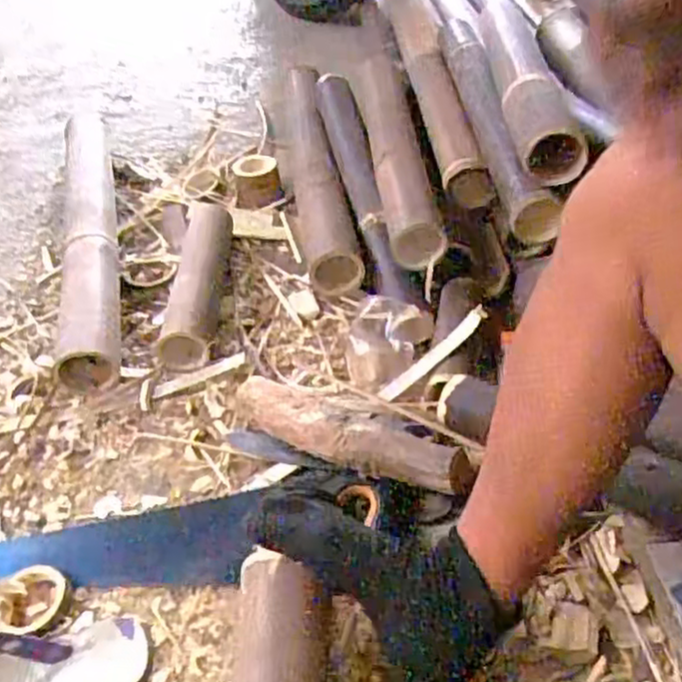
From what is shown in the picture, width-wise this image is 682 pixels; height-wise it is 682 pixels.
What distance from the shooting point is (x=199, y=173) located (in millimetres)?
1180

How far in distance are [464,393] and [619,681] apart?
11.43 inches

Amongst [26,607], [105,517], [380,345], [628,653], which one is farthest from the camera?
[380,345]

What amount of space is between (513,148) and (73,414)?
641 millimetres

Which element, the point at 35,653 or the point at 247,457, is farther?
the point at 247,457

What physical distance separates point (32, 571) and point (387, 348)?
0.452 meters

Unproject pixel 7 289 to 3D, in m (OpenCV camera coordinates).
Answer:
(-0.476, -0.074, 1.036)

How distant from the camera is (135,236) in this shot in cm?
112.2

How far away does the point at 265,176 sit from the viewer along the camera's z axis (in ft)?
3.807

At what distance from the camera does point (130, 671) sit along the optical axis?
64.3 centimetres

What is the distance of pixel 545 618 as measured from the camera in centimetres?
65.2

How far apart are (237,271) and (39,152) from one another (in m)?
0.491

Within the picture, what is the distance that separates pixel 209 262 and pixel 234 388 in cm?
25.9

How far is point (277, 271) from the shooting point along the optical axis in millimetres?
1034

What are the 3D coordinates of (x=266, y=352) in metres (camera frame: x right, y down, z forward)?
(-0.095, 0.015, 0.925)

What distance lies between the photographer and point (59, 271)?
1.041 meters

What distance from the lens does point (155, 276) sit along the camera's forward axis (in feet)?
3.469

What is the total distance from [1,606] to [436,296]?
57.8 centimetres

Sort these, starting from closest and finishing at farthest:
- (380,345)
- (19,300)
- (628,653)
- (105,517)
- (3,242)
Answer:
(628,653), (105,517), (380,345), (19,300), (3,242)

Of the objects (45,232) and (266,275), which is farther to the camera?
(45,232)

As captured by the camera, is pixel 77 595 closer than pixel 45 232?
Yes

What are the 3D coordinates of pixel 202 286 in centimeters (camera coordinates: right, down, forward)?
(-19.3, -7.6, 100.8)

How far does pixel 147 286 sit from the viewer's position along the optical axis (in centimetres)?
104.1
